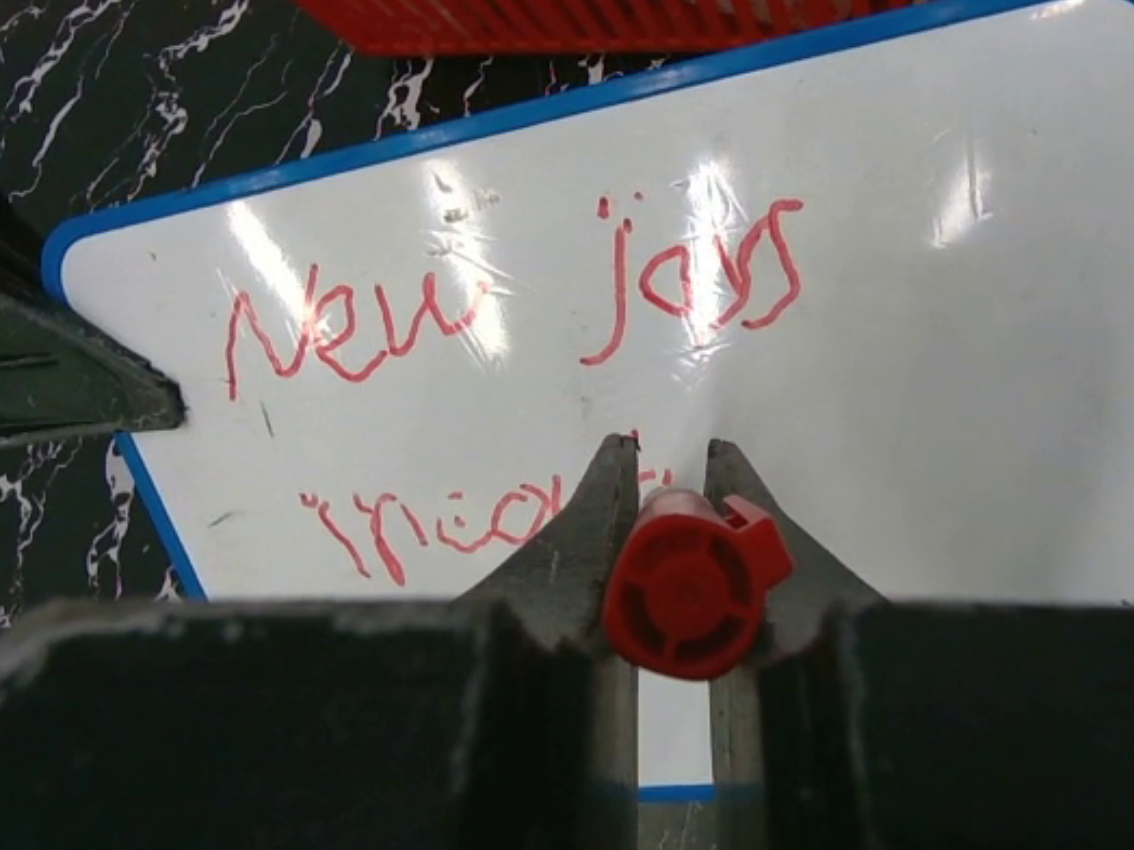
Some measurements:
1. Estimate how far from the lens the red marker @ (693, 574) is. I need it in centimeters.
7.8 cm
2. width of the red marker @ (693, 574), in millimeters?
14 mm
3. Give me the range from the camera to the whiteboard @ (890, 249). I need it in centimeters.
19.7 cm
